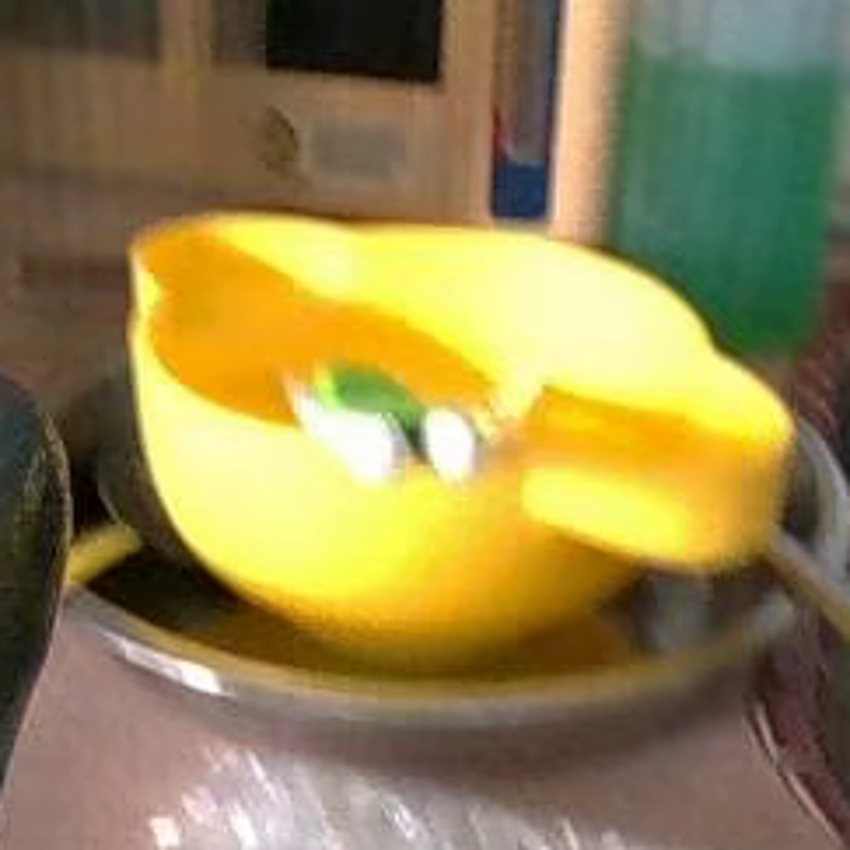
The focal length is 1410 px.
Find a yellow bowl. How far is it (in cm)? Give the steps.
Location: (641, 463)
Edges: (140, 428), (783, 469)
Span in the image = √((783 - 140)² + (469 - 428)²) = 644 px
Real span ≈ 11.0 cm
Distance = focal length × real span / span in the image = 1410 × 11.0 / 644 = 24.1 cm
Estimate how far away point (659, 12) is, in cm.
36.8
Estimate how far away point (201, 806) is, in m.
0.205
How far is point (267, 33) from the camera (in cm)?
40.2
